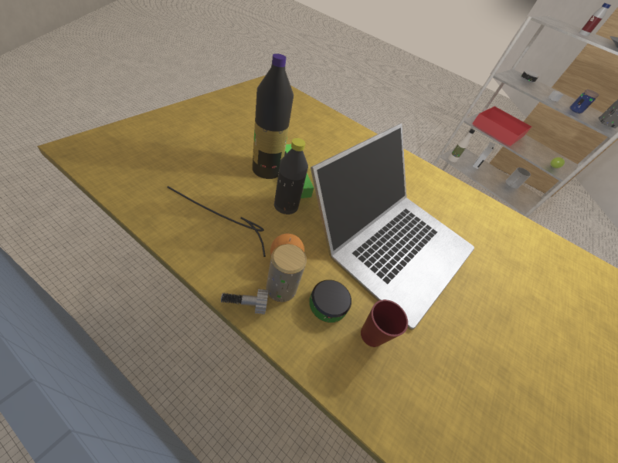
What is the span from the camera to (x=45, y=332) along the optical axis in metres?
0.38

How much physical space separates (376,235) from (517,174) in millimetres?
1690

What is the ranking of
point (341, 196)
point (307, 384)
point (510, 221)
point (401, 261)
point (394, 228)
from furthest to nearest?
point (510, 221) > point (394, 228) > point (401, 261) > point (341, 196) > point (307, 384)

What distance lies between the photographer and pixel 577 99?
147.0cm

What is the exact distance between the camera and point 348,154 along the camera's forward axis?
661 mm

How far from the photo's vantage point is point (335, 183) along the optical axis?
0.65 m

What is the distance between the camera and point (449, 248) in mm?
787

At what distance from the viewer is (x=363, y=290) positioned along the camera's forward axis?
663 mm

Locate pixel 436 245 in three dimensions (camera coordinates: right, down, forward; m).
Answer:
(0.344, 0.037, 0.786)

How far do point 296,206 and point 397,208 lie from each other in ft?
1.01

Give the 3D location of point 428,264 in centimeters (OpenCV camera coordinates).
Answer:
(30.3, 8.3, 73.6)

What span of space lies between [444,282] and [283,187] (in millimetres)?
455

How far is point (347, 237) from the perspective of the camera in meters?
0.72

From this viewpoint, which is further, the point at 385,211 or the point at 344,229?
the point at 385,211

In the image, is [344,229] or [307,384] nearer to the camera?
[307,384]

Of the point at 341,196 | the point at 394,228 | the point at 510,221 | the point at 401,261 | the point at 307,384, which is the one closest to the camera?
the point at 307,384

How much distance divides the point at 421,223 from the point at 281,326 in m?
0.50

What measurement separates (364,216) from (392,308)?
0.27m

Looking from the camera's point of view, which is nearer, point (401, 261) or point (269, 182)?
point (401, 261)

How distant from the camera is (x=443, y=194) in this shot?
0.96 metres

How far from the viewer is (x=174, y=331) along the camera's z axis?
1.23 meters

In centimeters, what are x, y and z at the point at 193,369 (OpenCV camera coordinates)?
(-45.9, 54.8, 115.3)

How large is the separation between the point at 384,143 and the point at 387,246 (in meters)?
0.27
